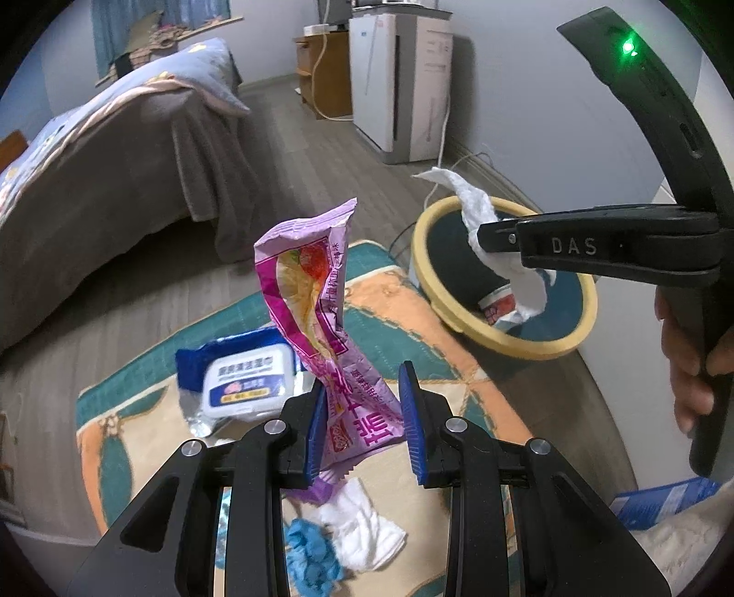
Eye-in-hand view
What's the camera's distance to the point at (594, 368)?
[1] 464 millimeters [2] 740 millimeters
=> 1
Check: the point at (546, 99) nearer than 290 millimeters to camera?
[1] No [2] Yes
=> 1
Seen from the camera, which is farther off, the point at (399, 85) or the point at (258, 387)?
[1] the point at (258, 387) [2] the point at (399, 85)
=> 2
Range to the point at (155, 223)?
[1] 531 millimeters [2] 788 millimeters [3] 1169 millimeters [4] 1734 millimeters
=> 1
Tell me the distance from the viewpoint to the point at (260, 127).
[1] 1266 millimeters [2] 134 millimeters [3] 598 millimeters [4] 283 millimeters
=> 1
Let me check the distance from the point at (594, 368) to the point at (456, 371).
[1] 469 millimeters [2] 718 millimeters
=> 1
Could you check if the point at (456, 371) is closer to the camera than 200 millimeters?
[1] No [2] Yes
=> 1
